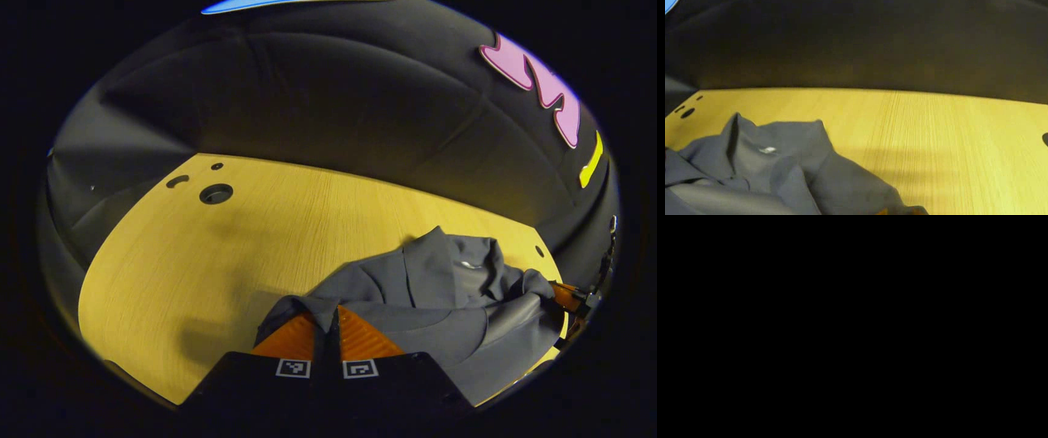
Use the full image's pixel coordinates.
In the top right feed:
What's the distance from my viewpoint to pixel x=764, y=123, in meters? Estimated at 0.331 m.
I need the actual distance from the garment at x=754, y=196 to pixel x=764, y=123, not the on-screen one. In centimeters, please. It's about 17.3 cm.
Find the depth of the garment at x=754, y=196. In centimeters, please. I'd estimate 18.3 cm.
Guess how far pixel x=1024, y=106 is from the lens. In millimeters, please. The depth is 292 mm.
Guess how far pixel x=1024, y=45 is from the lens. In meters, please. The depth is 0.225 m.
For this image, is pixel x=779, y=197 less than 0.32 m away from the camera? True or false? True
